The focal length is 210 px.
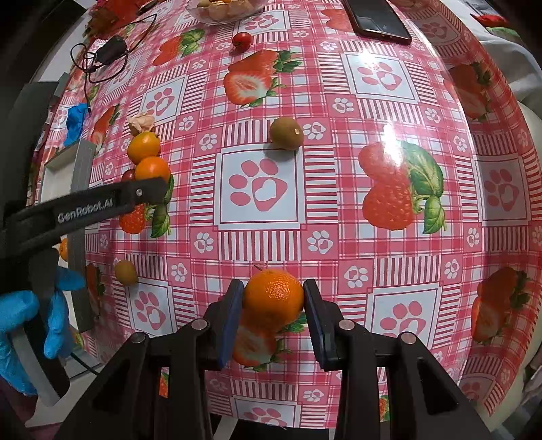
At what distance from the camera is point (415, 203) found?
0.472 ft

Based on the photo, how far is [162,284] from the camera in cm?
18.2

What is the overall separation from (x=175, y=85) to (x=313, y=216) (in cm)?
22.6

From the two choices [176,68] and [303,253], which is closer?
[303,253]

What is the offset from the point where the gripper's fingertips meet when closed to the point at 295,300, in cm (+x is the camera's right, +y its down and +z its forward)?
(1.1, 0.0, -2.5)

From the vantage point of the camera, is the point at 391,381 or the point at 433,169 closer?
the point at 391,381

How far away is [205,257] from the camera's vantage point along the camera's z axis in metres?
0.173

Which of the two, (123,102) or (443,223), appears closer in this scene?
(443,223)

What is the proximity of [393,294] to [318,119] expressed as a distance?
0.528 ft

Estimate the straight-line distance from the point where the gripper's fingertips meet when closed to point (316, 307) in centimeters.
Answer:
4.7

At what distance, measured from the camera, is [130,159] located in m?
0.167

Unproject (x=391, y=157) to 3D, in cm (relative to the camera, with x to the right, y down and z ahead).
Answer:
(9.9, -6.2, 14.8)

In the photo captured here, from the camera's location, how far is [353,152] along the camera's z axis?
0.154 metres

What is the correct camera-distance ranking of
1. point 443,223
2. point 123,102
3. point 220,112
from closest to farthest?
point 443,223 → point 220,112 → point 123,102

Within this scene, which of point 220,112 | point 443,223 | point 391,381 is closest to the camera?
point 391,381

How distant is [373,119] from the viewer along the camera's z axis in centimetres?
15.1

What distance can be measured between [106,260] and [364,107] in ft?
1.088

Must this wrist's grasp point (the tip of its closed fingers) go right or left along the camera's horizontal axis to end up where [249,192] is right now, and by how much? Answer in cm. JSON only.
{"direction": "left", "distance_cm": 2.1}

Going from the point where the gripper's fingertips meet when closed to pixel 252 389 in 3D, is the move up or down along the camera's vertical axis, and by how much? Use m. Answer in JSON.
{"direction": "down", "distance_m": 0.120}

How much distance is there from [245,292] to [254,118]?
147mm

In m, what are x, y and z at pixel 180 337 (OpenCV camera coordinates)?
(-0.033, 0.038, 0.062)

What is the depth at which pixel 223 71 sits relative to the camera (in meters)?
0.177

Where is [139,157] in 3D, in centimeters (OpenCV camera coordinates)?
(-13.0, -7.3, 16.5)

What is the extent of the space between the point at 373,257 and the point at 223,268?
0.404 feet

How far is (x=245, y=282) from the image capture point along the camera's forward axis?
0.544 feet

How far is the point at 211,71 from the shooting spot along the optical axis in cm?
18.0

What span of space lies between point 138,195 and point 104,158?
180 mm
